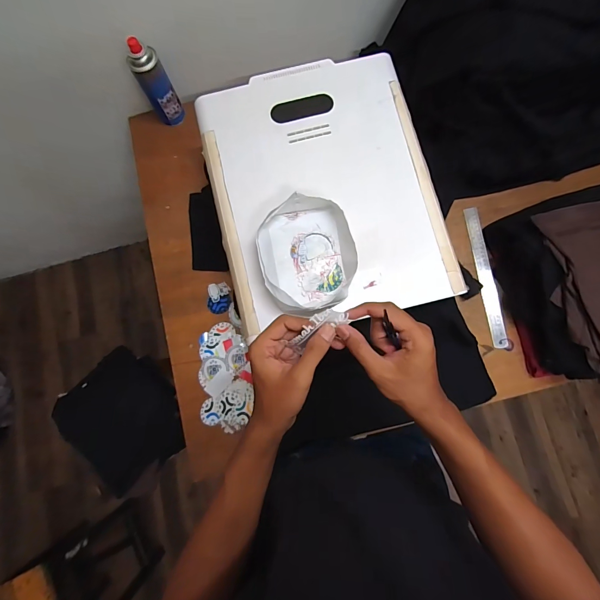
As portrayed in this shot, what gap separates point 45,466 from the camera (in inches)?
59.30

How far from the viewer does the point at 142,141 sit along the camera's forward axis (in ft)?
2.740

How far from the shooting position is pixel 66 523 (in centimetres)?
135.9

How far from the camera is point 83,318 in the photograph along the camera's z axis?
60.90 inches

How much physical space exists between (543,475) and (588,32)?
5.120 ft

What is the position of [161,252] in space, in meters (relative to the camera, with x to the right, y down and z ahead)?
(-0.323, -0.111, 0.754)

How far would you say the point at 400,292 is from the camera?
56.9 centimetres

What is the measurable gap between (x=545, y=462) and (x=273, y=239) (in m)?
1.572

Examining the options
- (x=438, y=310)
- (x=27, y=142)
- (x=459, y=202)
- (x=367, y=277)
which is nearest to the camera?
(x=367, y=277)

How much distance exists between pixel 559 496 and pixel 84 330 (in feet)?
7.300

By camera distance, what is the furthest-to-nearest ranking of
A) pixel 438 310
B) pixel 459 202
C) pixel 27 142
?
1. pixel 27 142
2. pixel 459 202
3. pixel 438 310

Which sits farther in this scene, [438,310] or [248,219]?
[438,310]

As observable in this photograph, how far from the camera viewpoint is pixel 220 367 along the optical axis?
70.0 centimetres

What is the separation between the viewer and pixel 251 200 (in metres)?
0.598

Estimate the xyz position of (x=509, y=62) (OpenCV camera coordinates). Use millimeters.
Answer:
(358, -406, 552)

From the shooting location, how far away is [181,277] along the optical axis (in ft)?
2.466

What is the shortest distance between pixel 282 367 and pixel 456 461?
0.204 m

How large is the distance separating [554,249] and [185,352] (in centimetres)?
76.7

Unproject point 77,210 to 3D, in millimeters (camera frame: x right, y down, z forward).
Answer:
(-1058, -428, 1536)

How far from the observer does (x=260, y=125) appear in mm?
629

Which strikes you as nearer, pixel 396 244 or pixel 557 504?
pixel 396 244

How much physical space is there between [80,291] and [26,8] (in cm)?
109.2

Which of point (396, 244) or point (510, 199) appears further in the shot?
point (510, 199)
